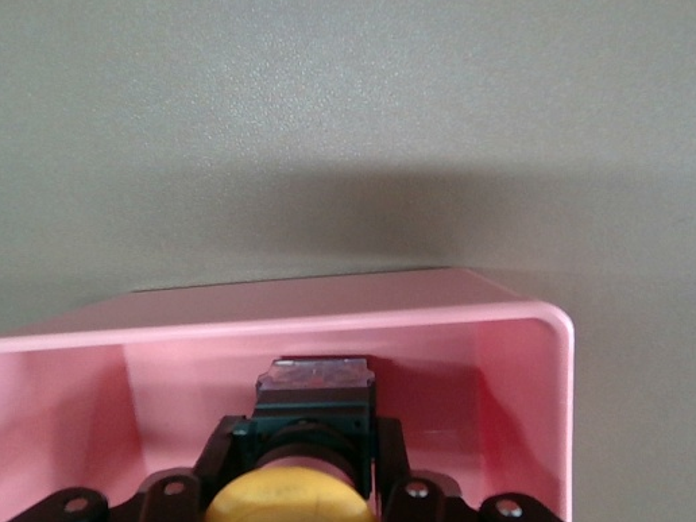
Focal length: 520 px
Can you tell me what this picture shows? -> A black gripper with a rounded yellow object near it is over an open pink box on a plain grey surface.
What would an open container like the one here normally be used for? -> Holding or storing things.
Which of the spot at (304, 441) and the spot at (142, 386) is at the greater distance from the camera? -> spot at (142, 386)
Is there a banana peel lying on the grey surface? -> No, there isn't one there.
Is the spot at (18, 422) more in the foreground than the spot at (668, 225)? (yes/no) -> yes
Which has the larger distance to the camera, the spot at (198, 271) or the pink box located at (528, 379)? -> spot at (198, 271)
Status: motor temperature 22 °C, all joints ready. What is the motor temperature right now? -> 22 °C
